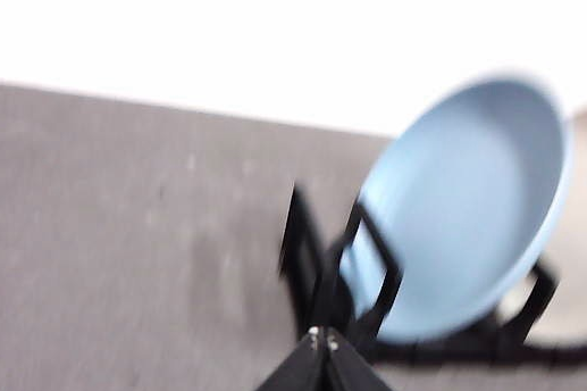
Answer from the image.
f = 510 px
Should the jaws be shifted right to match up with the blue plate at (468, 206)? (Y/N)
Y.
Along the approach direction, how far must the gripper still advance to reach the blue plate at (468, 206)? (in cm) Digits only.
25.4
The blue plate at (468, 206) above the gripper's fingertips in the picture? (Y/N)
Y.
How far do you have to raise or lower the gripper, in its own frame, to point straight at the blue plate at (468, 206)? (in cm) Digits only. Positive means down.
3.8
